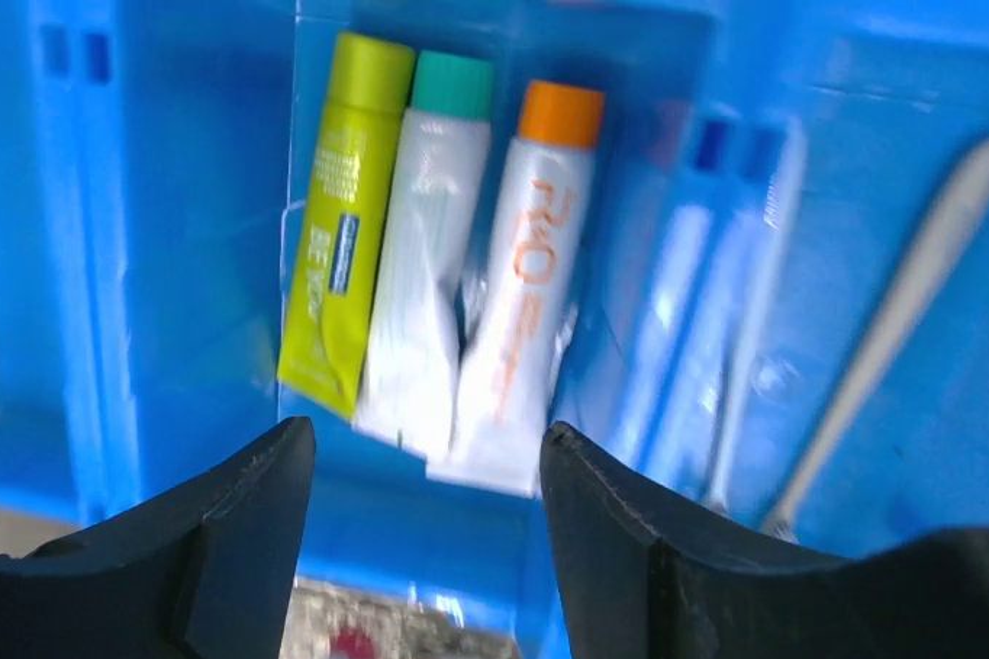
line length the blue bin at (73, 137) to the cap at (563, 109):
142 millimeters
